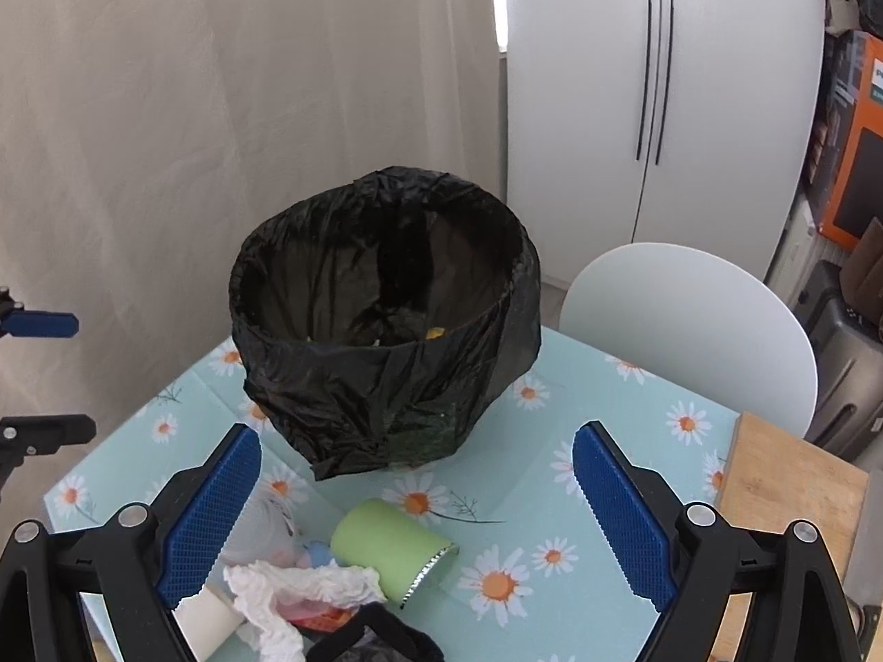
> With respect to the camera, is the black trash bag at (383, 304) moved farther or closer when it's brought to the green cup?
Closer
> If the fingers spread to 9 centimetres, is the black trash bag at (383, 304) too wide for them?
Yes
> Toward the black trash bag at (383, 304) in the image: is the green cup moved up or down?
Up
